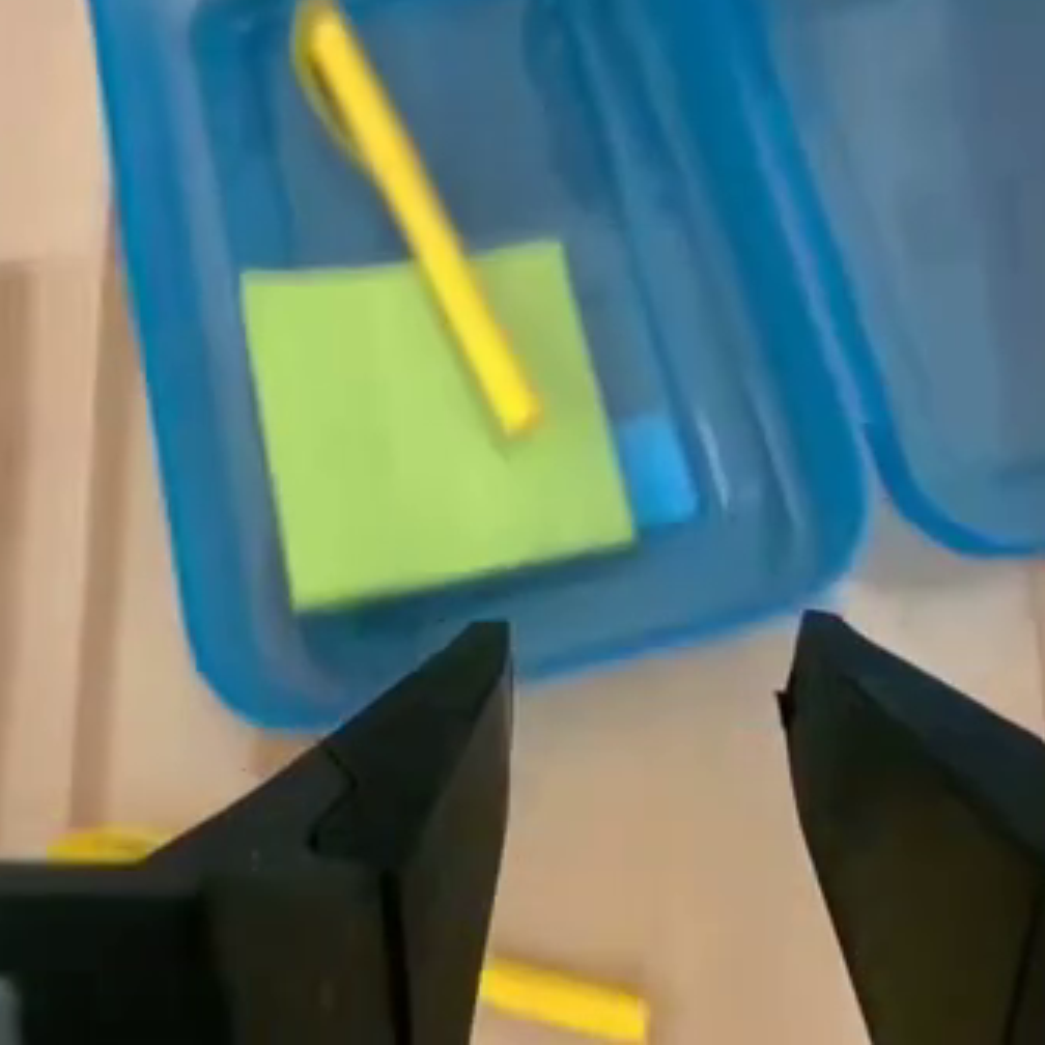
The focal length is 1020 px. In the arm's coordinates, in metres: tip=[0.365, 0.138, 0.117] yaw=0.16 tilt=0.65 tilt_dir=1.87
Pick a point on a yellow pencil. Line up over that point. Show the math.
Yellow pencil: at (415, 213)
Spot straight below the gripper: (658, 727)
Gap right in the picture ≈ -0.052 m
Gap up in the picture ≈ 0.116 m
Picture right, in the arm's axes = (cos(yaw), sin(yaw)) = (cos(0.16), sin(0.16)) = (0.987, 0.159)
Picture up, in the arm's axes = (-sin(yaw), cos(yaw)) = (-0.159, 0.987)
Move = gap right × picture right + gap up × picture up = -0.052 × (0.987, 0.159) + 0.116 × (-0.159, 0.987) = (-0.070, 0.106) m
New position = tip + move = (0.365, 0.138) + (-0.070, 0.106) = (0.295, 0.244) m
Length of the move = √((-0.070)² + 0.106²) = 0.127 m
Lined up already (within 0.02 m)? 0.127 ≥ 0.02, so no
